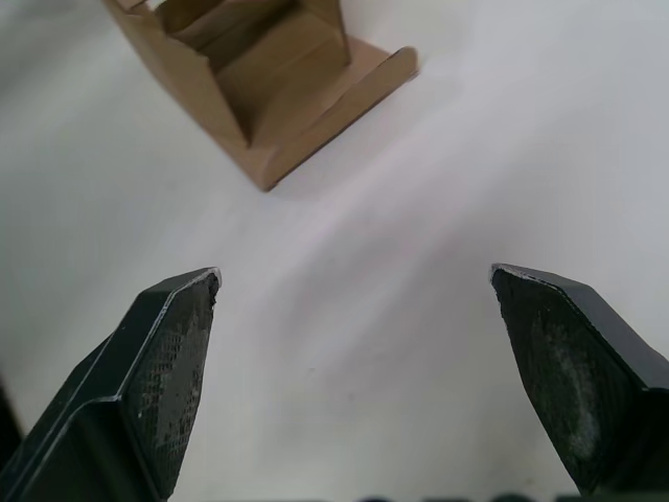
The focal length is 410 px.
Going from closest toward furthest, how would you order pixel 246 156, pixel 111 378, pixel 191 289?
1. pixel 111 378
2. pixel 191 289
3. pixel 246 156

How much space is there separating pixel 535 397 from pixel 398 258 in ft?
0.26

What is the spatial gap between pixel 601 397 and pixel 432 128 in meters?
0.14

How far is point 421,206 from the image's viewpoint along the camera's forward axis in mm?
166

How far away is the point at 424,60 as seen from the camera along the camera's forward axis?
0.20 meters

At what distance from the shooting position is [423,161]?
0.18m

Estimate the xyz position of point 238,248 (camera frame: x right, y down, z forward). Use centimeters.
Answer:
(-4.0, 0.2, 17.8)

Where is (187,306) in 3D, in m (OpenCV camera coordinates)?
(-0.028, 0.012, 0.081)

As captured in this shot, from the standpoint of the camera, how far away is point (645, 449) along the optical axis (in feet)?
0.19

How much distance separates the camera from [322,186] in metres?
0.18

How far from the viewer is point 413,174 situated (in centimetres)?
17.5

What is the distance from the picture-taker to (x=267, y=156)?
0.20 metres

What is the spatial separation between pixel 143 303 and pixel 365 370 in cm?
8.1

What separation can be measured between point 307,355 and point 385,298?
34 mm

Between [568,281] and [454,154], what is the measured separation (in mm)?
107

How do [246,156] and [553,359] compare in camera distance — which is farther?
[246,156]

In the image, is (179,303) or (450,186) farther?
(450,186)

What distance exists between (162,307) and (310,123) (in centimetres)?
14.1

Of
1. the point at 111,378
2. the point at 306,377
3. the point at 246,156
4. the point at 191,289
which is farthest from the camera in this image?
the point at 246,156

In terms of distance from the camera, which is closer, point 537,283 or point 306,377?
point 537,283

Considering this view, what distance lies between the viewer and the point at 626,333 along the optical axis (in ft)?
0.21

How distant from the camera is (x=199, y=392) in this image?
0.09m

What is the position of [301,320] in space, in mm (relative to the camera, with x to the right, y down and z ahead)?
(-11, 28, 153)
